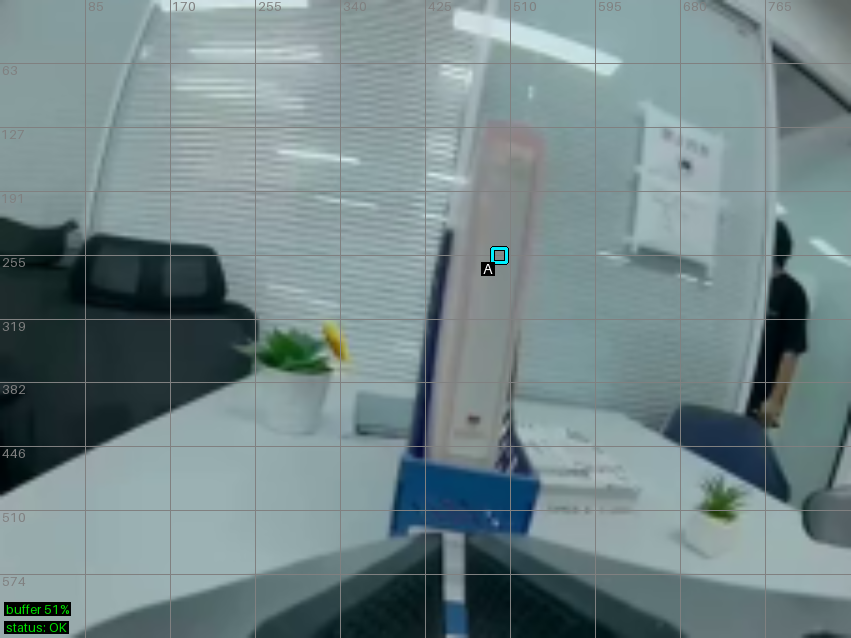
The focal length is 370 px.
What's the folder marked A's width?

4.3 centimeters

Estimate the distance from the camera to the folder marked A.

19.4 centimeters

